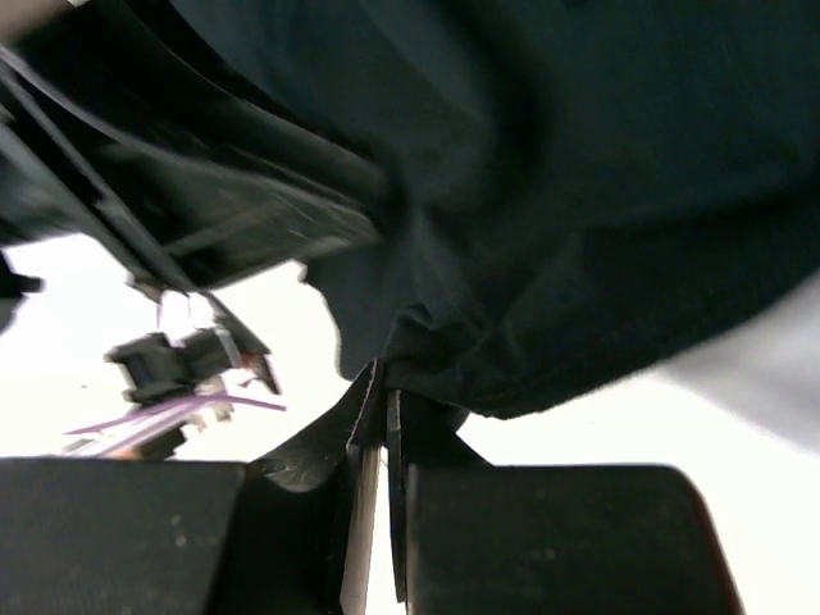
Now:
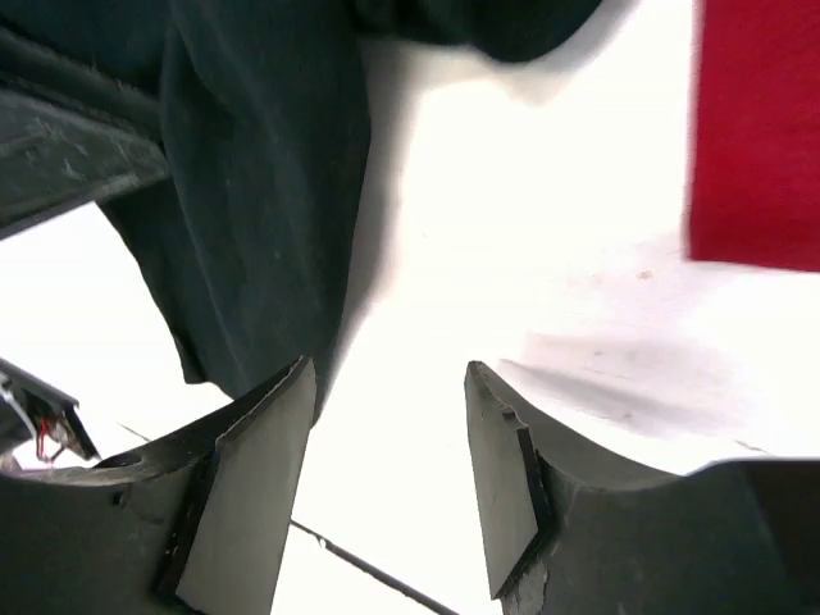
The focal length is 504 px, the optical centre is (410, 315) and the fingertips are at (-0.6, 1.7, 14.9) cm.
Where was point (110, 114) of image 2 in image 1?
[334, 190]
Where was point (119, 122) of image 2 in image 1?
[340, 197]
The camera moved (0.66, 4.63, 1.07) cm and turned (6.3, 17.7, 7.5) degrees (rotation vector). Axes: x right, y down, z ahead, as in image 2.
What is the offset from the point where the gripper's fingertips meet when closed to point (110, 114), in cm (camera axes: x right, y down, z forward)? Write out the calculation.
In image 1: (334, 190)
Lens distortion: small
With the camera's turn undone = (334, 190) rotated by (-6.3, -17.7, -7.5) degrees = (151, 260)
Disparity in y = 260 - 114 = 146 px
Pixels from centre = 260 - 315 = -55 px
Depth = (focal length * move down - pixels from centre * move ahead) / disparity = (504 * 4.63 - (-55) * 1.07) / 146 = (2333.52 - (-58.85)) / 146 = 2392.37 / 146 = 16.4 cm
Right of the camera ~ -9.9 cm
Down from the camera ~ -6.6 cm
From the fingertips = (right, down, depth) - fingertips = (-9.9, -6.6, 16.4) - (-0.6, 1.7, 14.9) = (-9.3, -8.3, 1.5) cm
Between the fingers? no
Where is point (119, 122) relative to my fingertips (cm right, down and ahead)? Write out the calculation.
In image 1: (340, 197)
Lens distortion: small
With the camera's turn undone = (340, 197) rotated by (-6.3, -17.7, -7.5) degrees = (159, 267)
Disparity in y = 267 - 122 = 145 px
Pixels from centre = 267 - 315 = -48 px
Depth = (focal length * move down - pixels from centre * move ahead) / disparity = (504 * 4.63 - (-48) * 1.07) / 145 = (2333.52 - (-51.36)) / 145 = 2384.88 / 145 = 16.4 cm
Right of the camera ~ -9.6 cm
Down from the camera ~ -6.4 cm
From the fingertips = (right, down, depth) - fingertips = (-9.6, -6.4, 16.4) - (-0.6, 1.7, 14.9) = (-9.0, -8.1, 1.5) cm
Between the fingers? no
